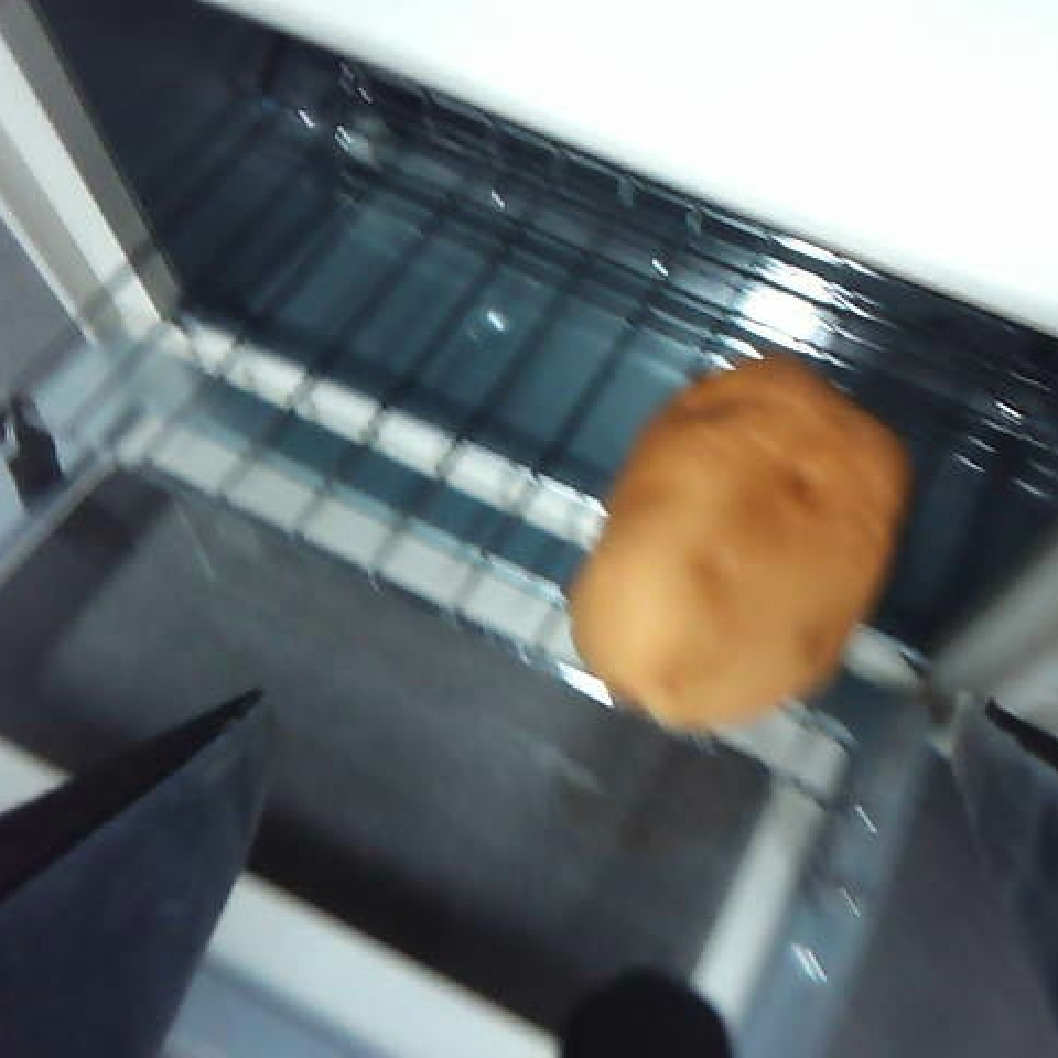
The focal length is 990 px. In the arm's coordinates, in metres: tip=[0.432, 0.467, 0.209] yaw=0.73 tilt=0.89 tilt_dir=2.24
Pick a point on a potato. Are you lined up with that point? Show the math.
Potato: at (746, 541)
Spot straight below the gripper: (574, 922)
Offset right in the image ≈ 0.026 m
Offset up in the image ≈ 0.051 m
Image right, in the arm's axes = (cos(yaw), sin(yaw)) = (cos(0.73), sin(0.73)) = (0.745, 0.667)
Image up, in the arm's axes = (-sin(yaw), cos(yaw)) = (-0.667, 0.745)
Move = offset right × image right + offset up × image up = 0.026 × (0.745, 0.667) + 0.051 × (-0.667, 0.745) = (-0.015, 0.055) m
New position = tip + move = (0.432, 0.467) + (-0.015, 0.055) = (0.417, 0.522) m
Length of the move = √((-0.015)² + 0.055²) = 0.057 m
Lined up (within 0.02 m)? 0.057 ≥ 0.02, so no
